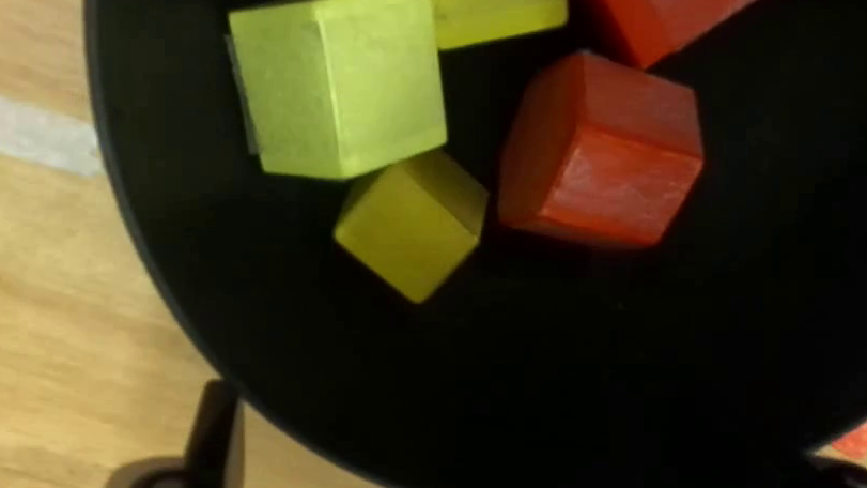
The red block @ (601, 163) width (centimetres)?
About 4.1 centimetres.
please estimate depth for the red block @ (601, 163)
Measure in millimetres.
156 millimetres, roughly.
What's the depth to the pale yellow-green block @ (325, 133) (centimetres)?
The pale yellow-green block @ (325, 133) sits about 15.3 centimetres away.
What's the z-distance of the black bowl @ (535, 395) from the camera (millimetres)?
180 millimetres or so.
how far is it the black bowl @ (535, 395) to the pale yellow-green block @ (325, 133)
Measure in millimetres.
77 millimetres or so.
